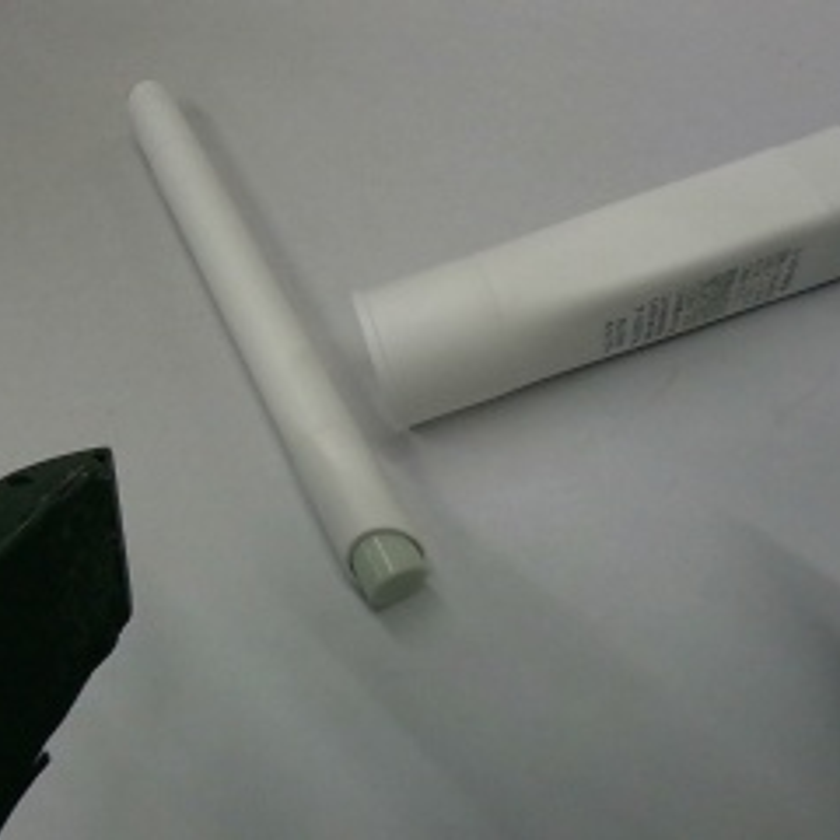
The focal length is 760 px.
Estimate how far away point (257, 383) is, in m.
0.140
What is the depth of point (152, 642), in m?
0.124
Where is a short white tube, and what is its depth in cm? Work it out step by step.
Pixel: (747, 236)
Opposite edges: (610, 209), (656, 341)
Apparent span = √((656 - 610)² + (341 - 209)²) = 140 px
True span ≈ 2.4 cm
Depth = focal length × true span / apparent span = 760 × 2.4 / 140 = 13.0 cm
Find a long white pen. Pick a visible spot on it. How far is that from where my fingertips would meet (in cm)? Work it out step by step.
Where the fingertips would meet: pixel (482, 463), depth ≈ 11.2 cm
Long white pen: pixel (369, 533), depth ≈ 11.5 cm
Forward = object depth - fingertip depth = 11.5 - 11.2 = 0.3 cm
Right of the fingertips ≈ -1.7 cm
Down from the fingertips ≈ 1.1 cm
Straight-line distance = √(forward² + right² + down²) = √(0.3² + (-1.7)² + 1.1²) = 2.0 cm
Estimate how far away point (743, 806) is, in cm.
9.7
